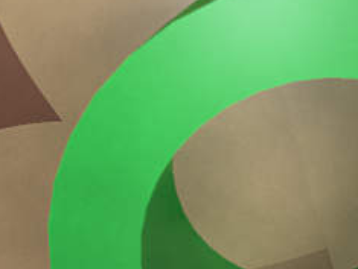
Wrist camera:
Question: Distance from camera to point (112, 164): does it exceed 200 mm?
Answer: No

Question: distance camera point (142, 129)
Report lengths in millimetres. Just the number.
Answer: 102

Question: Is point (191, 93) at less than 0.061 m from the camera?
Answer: No

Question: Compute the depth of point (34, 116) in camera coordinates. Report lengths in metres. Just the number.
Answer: 0.156

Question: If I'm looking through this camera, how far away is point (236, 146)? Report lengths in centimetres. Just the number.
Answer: 15.2

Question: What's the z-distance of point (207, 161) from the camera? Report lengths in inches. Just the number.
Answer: 6.1

